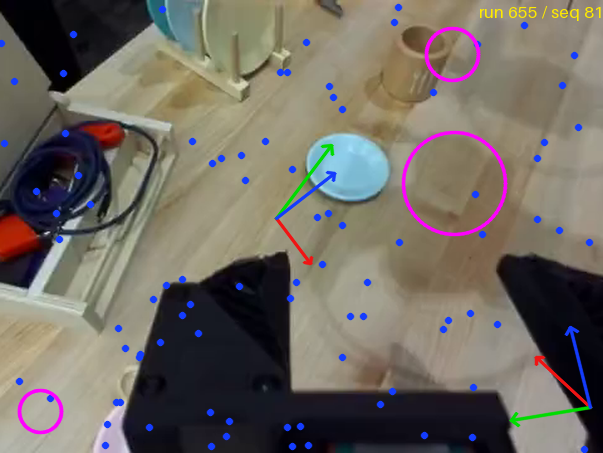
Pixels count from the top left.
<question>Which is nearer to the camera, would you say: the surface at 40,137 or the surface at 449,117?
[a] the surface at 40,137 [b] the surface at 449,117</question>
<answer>[a] the surface at 40,137</answer>
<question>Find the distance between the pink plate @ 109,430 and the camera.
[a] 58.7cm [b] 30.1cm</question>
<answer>[b] 30.1cm</answer>
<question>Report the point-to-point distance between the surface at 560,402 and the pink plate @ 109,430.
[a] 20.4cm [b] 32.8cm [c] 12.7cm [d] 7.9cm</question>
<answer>[b] 32.8cm</answer>
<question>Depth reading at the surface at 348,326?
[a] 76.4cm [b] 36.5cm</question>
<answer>[b] 36.5cm</answer>
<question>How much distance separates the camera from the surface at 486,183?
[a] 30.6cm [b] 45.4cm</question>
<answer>[b] 45.4cm</answer>
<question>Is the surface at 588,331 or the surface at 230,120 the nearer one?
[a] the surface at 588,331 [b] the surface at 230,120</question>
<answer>[a] the surface at 588,331</answer>
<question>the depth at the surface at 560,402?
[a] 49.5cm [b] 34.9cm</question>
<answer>[b] 34.9cm</answer>
